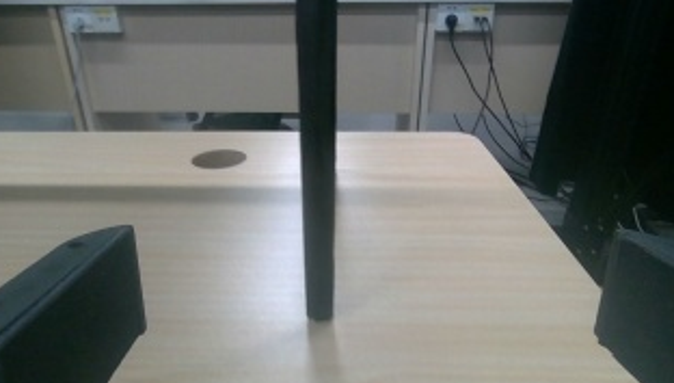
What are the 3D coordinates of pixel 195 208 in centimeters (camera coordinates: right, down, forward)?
(-9.4, 1.2, 30.9)

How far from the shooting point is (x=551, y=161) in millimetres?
1246

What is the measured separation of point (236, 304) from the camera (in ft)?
0.720

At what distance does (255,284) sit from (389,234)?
87mm

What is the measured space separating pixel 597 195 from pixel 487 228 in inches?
41.62

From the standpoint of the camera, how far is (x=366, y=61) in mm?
1456

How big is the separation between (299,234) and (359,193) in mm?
68

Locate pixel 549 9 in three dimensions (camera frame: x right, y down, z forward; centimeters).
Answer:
(62.2, -53.0, 140.6)

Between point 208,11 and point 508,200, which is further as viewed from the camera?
point 208,11

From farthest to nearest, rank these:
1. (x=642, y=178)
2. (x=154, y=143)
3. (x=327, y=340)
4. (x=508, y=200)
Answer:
1. (x=642, y=178)
2. (x=154, y=143)
3. (x=508, y=200)
4. (x=327, y=340)

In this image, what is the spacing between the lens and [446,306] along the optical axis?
0.219 m

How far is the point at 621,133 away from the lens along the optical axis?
111.8 cm

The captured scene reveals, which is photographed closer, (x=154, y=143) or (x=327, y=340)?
(x=327, y=340)

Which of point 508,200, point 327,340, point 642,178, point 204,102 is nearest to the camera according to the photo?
point 327,340

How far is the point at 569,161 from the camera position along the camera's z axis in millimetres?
1237

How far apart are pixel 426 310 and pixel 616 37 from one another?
1.118m

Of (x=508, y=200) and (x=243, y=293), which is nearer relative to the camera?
(x=243, y=293)

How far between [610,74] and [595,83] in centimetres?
4.5

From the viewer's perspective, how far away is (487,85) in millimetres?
1493

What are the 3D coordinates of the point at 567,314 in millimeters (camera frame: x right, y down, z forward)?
(104, 56, 213)

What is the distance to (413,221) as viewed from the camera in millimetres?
292

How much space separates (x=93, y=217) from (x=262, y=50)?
122.7 centimetres

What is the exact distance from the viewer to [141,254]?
0.848 ft
